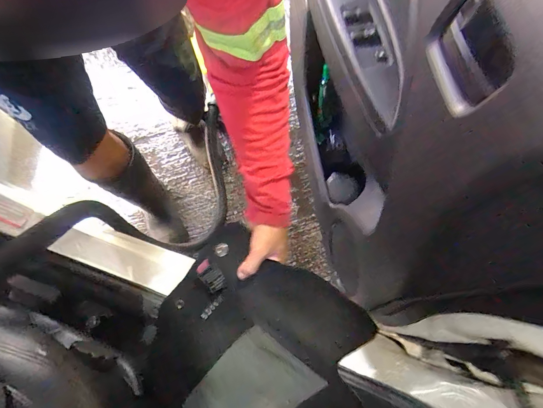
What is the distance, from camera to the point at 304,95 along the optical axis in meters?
0.630

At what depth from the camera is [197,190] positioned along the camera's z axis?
3.514ft

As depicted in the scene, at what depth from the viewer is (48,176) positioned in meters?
0.988

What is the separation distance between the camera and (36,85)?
1.667 ft

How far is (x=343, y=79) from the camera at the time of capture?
1.467 ft

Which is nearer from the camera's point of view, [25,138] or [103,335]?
[103,335]

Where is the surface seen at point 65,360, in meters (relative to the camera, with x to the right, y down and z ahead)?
(-0.296, 0.226, 0.424)

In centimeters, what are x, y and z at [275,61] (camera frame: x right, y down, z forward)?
(0.5, -18.7, 38.7)

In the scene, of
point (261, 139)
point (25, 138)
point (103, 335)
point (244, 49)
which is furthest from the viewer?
point (25, 138)

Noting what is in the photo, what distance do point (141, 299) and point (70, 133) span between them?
0.366 metres

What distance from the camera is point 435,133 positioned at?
32.6cm

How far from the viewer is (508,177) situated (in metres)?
0.258

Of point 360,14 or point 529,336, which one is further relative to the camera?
point 360,14

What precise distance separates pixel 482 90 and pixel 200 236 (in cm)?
89.3

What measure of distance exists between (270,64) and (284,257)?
0.937 ft

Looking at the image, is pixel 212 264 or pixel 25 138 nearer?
pixel 212 264

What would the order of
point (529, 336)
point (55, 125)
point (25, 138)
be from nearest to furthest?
point (529, 336), point (55, 125), point (25, 138)

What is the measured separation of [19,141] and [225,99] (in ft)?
2.048

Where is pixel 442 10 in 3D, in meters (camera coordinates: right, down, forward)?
(0.178, -0.201, 0.306)

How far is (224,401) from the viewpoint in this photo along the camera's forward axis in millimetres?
608

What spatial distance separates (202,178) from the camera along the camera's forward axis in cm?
108.3

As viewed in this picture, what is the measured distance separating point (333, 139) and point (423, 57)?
30.1cm

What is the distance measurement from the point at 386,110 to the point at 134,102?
3.922 feet
